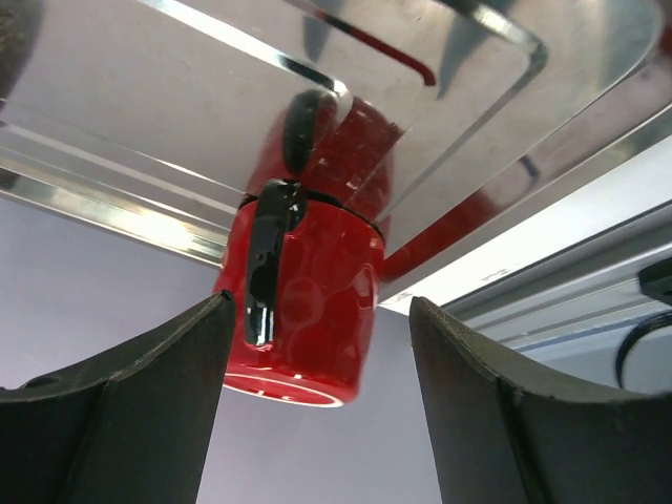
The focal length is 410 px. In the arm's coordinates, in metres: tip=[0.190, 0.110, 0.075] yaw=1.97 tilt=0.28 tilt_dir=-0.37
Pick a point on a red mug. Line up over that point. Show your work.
Red mug: pixel (301, 263)
Going straight down, the gripper lands at: (353, 170)
Error right in the picture ~ -0.015 m
Error up in the picture ~ -0.020 m
Picture right, in the arm's axes = (cos(yaw), sin(yaw)) = (cos(1.97), sin(1.97)) = (-0.389, 0.921)
Picture up, in the arm's axes = (-sin(yaw), cos(yaw)) = (-0.921, -0.389)
Move = error right * picture right + error up * picture up = -0.015 * (-0.389, 0.921) + (-0.020) * (-0.921, -0.389) = (0.024, -0.006) m
Goal = tip + move = (0.190, 0.110) + (0.024, -0.006) = (0.214, 0.104) m
Length of the move = sqrt(0.024**2 + (-0.006)**2) = 0.025 m
Lined up before moving (within 0.02 m)? 0.025 >= 0.02, so no
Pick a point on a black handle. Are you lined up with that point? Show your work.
Black handle: pixel (284, 200)
Going straight down, the gripper lands at: (353, 170)
Error right in the picture ~ -0.024 m
Error up in the picture ~ 0.006 m, ignoring height (the point only appears below the landing spot because of the viewpoint)
Picture right, in the arm's axes = (cos(yaw), sin(yaw)) = (cos(1.97), sin(1.97)) = (-0.389, 0.921)
Picture up, in the arm's axes = (-sin(yaw), cos(yaw)) = (-0.921, -0.389)
Move = error right * picture right + error up * picture up = -0.024 * (-0.389, 0.921) + 0.006 * (-0.921, -0.389) = (0.004, -0.024) m
Goal = tip + move = (0.190, 0.110) + (0.004, -0.024) = (0.194, 0.086) m
Length of the move = sqrt(0.004**2 + (-0.024)**2) = 0.024 m
Lined up (within 0.02 m)? 0.024 >= 0.02, so no
